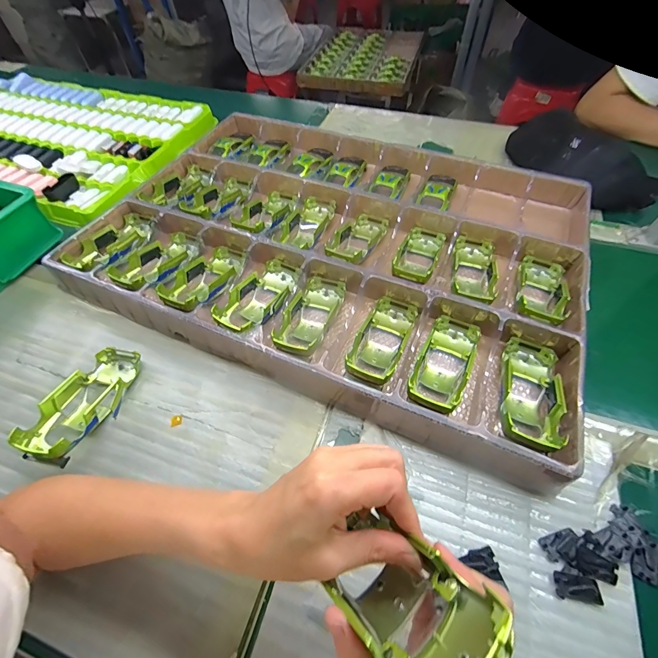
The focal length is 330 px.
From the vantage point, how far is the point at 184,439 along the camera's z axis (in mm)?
350

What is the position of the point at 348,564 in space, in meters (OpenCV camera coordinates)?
(0.011, 0.126, 0.178)

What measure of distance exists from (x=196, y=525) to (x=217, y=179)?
54.4 centimetres

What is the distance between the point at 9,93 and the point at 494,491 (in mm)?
1244

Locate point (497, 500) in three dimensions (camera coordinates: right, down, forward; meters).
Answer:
(0.155, 0.158, 0.308)

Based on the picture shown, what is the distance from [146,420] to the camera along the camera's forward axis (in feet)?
1.19

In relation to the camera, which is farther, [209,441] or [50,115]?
[50,115]

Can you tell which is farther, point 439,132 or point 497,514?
point 439,132

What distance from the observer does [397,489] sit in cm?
17.8

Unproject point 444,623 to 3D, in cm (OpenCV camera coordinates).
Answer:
(5.4, 13.8, 15.6)

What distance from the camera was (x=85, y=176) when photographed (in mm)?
613

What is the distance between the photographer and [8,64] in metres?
0.95

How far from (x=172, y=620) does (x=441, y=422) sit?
27.9 cm

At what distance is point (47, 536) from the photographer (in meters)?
0.23

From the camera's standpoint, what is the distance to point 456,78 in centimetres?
183.2

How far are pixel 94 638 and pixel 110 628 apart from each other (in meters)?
0.01

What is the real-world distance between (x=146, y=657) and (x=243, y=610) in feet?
0.26

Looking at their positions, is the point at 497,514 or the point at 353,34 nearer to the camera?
the point at 497,514

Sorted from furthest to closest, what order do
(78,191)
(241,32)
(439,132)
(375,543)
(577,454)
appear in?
1. (241,32)
2. (439,132)
3. (78,191)
4. (577,454)
5. (375,543)

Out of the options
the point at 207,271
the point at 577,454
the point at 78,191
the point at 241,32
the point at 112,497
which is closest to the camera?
the point at 112,497

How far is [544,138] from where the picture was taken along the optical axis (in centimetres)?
58.7

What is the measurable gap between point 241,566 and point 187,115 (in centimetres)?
84.6

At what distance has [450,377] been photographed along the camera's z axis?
36.9 centimetres
